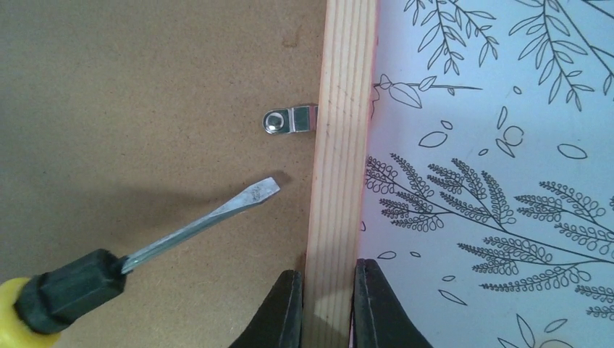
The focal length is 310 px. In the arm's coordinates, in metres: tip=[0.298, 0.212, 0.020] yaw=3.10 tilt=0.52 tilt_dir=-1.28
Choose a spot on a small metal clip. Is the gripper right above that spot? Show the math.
Small metal clip: at (292, 119)
Going straight down, the gripper lands at: (314, 287)
Error right in the image ≈ -0.006 m
Error up in the image ≈ 0.052 m
Image right, in the arm's axes = (cos(yaw), sin(yaw)) = (cos(3.10), sin(3.10)) = (-0.999, 0.042)
Image up, in the arm's axes = (-sin(yaw), cos(yaw)) = (-0.042, -0.999)
Move = error right · image right + error up · image up = -0.006 · (-0.999, 0.042) + 0.052 · (-0.042, -0.999) = (0.004, -0.052) m
New position = tip + move = (0.298, 0.212) + (0.004, -0.052) = (0.302, 0.160) m
Distance to move = √(0.004² + (-0.052)²) = 0.052 m
Lined up (within 0.02 m)? 0.052 ≥ 0.02, so no
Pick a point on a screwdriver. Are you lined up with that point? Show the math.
Screwdriver: at (45, 300)
Going straight down, the gripper lands at: (314, 287)
Error right in the image ≈ -0.059 m
Error up in the image ≈ 0.004 m
Image right, in the arm's axes = (cos(yaw), sin(yaw)) = (cos(3.10), sin(3.10)) = (-0.999, 0.042)
Image up, in the arm's axes = (-sin(yaw), cos(yaw)) = (-0.042, -0.999)
Move = error right · image right + error up · image up = -0.059 · (-0.999, 0.042) + 0.004 · (-0.042, -0.999) = (0.059, -0.006) m
New position = tip + move = (0.298, 0.212) + (0.059, -0.006) = (0.357, 0.206) m
Distance to move = √(0.059² + (-0.006)²) = 0.059 m
Lined up (within 0.02 m)? 0.059 ≥ 0.02, so no
